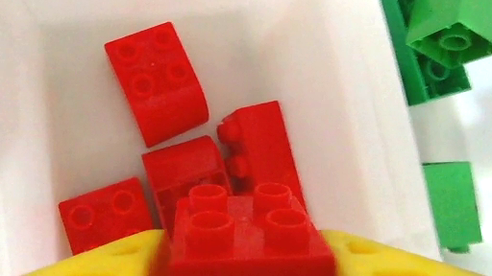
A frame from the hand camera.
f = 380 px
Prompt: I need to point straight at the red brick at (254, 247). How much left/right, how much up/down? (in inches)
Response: 0.1 to the right / 0.6 up

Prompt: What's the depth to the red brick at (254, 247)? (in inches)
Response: 2.9

